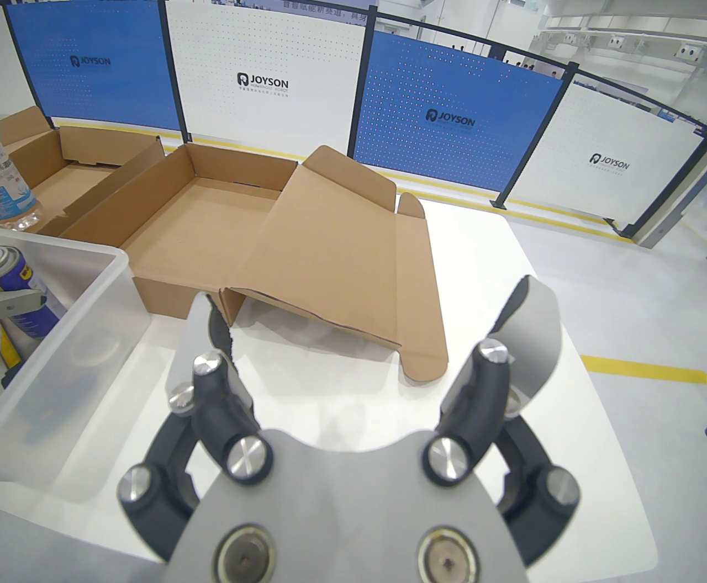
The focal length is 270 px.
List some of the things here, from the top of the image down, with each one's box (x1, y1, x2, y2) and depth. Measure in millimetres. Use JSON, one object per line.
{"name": "white partition panel", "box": [167, 2, 365, 156], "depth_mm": 2008}
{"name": "blue partition panel", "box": [354, 31, 561, 191], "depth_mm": 2064}
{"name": "white partition panel", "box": [510, 83, 701, 223], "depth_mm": 2103}
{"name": "open brown cardboard box", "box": [61, 144, 447, 381], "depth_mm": 373}

